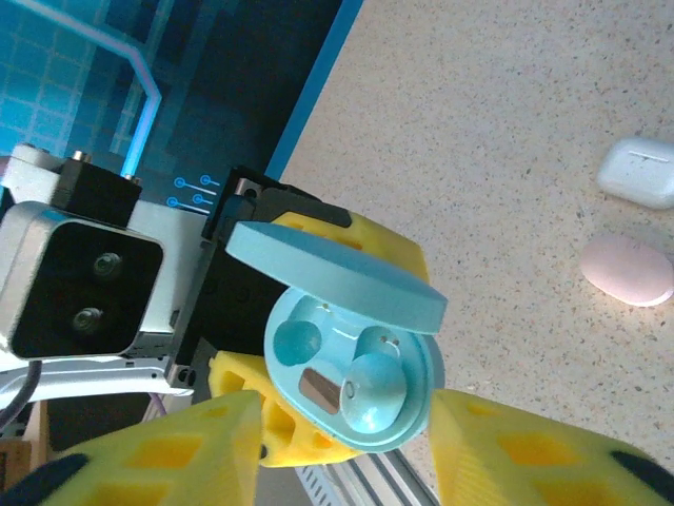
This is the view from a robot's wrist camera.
Operator: If this photo were rotated 180 degrees, would the white case seen at <639, 171> end up right of centre?
[1] yes
[2] no
Robot: 2
Operator: Which side edge of the image is the pink case seen at <629, 269> close to, left or right?
[1] right
[2] left
Robot: 1
